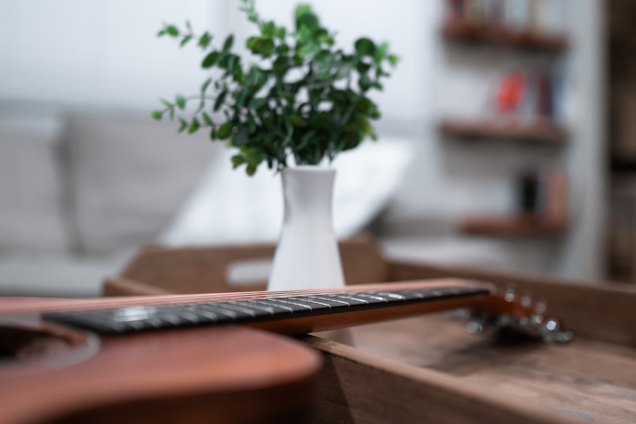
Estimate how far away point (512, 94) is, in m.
2.836
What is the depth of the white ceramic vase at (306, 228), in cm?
64.8
